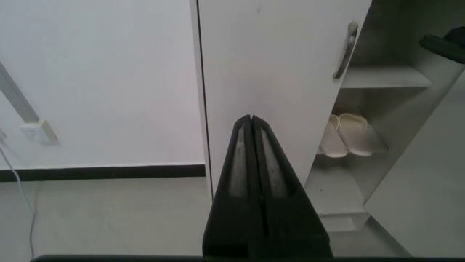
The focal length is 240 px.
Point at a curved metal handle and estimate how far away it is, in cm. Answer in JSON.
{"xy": [352, 25], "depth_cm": 35.7}
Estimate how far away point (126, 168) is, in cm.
97.0
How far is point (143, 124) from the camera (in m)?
0.834
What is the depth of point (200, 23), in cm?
33.6
